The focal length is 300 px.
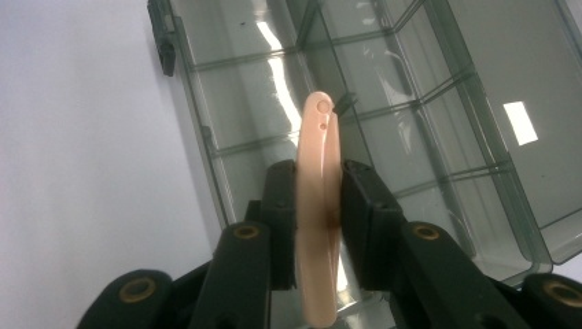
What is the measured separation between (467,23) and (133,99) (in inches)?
8.06

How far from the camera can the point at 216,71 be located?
6.37 inches

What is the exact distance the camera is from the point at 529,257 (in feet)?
0.449

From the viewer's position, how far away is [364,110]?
0.562 ft

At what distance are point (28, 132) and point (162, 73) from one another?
6.9 centimetres

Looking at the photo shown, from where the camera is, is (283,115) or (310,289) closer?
(310,289)

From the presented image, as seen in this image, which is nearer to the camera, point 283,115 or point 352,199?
point 352,199

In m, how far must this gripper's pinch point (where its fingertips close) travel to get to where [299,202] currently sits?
0.026

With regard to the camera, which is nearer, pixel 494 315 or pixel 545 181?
pixel 494 315

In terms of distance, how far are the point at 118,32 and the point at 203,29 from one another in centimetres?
4.5

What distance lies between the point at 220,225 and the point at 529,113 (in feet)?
0.652

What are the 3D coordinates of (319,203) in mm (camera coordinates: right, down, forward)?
(8, 11, 86)

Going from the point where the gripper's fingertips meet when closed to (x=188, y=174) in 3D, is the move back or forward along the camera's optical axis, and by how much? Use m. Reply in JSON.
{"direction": "forward", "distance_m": 0.039}

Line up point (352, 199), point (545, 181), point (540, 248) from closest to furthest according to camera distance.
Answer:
1. point (352, 199)
2. point (540, 248)
3. point (545, 181)

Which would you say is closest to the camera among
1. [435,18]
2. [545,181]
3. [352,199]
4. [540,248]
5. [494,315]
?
[494,315]

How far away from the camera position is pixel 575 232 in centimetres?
16.2

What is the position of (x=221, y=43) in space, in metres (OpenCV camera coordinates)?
(-0.038, -0.067, 0.165)

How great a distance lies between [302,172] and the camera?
8.7 centimetres

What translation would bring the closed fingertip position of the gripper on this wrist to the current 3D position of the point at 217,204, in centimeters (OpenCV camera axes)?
(-4.6, 1.4, 3.9)

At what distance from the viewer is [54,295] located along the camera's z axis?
0.437 ft

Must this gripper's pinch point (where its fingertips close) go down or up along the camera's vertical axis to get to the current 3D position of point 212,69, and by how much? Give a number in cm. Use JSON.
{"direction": "up", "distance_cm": 5.8}

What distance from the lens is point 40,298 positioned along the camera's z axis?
0.132 m

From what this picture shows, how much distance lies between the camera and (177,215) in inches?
5.80

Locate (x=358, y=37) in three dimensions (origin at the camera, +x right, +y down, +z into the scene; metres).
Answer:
(0.041, -0.076, 0.179)

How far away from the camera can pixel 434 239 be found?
6.5cm

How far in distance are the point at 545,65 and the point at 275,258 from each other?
22.7cm

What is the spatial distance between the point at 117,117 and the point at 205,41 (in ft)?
0.201
